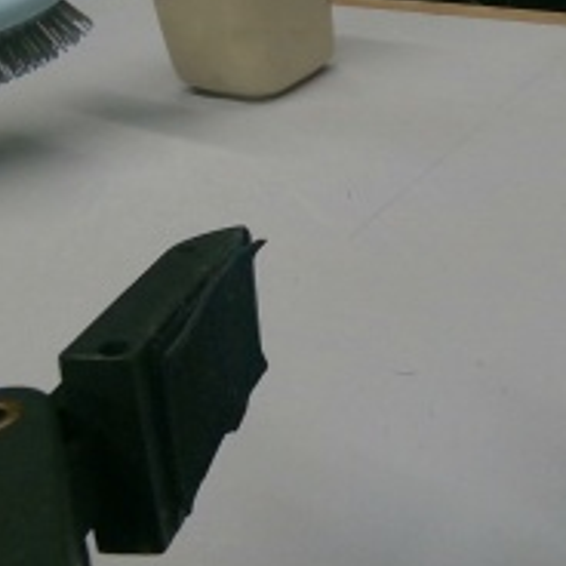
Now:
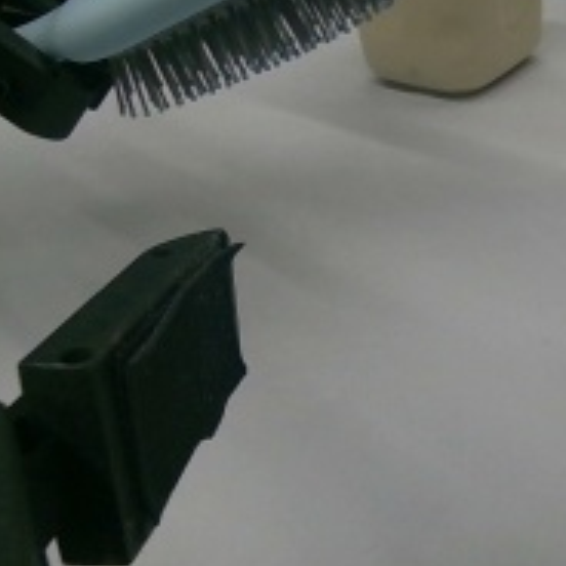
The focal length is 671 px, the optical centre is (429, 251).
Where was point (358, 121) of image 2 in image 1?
[165, 124]
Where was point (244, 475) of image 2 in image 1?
hidden
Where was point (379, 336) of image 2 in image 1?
hidden
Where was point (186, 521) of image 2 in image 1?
out of view
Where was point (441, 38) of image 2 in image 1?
[236, 48]
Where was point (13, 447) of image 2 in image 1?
on the gripper
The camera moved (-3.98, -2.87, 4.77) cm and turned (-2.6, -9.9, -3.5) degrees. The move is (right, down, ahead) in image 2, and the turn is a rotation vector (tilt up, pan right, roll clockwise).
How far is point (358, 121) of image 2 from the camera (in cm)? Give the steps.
Same point in image 1: (165, 124)
Lens distortion: small
Corrected for the turn = (165, 124) rotated by (2.6, 9.9, 3.5) degrees = (298, 87)
Shift in x = 298 - 358 = -60 px
Pixels from centre = 298 - 429 = -131 px
Depth = (focal length * move right - pixels from centre * move ahead) / shift = (671 * (-3.98) - (-131) * 4.77) / (-60) = (-2670.58 - (-624.87)) / (-60) = -2045.71 / (-60) = 34.1 cm
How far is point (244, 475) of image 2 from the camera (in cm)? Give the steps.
Same point in image 1: hidden, so can't triangulate
Depth ≈ 17.1 cm
